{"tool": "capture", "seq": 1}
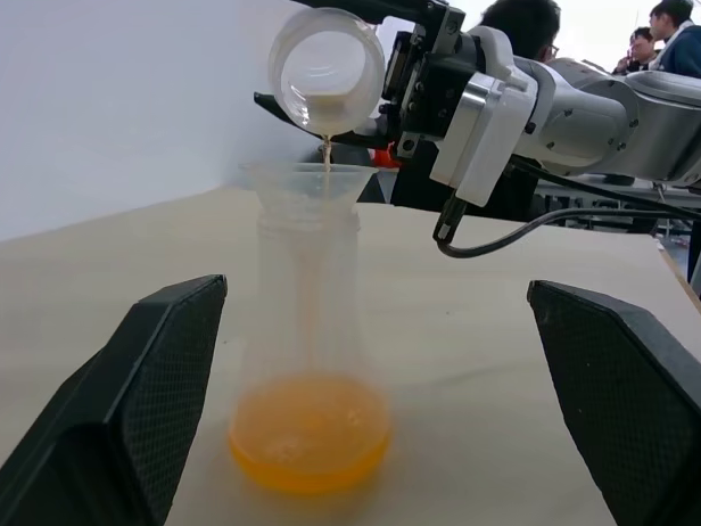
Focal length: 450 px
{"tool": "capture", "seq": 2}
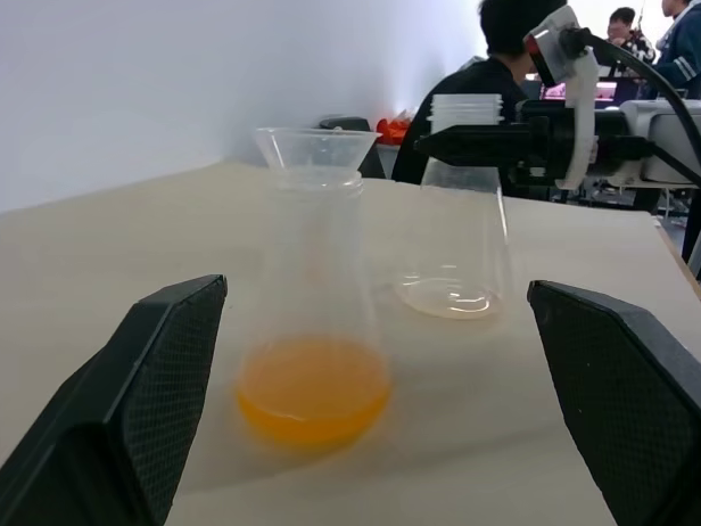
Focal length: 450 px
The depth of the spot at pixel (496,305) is 39.4 cm.
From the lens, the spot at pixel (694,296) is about 44.8 cm away.
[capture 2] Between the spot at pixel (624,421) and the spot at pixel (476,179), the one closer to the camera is the spot at pixel (624,421).
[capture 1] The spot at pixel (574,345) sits 8.2 cm from the camera.
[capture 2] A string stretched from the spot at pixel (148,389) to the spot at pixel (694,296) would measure 53.8 cm.
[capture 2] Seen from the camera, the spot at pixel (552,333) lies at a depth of 9.1 cm.
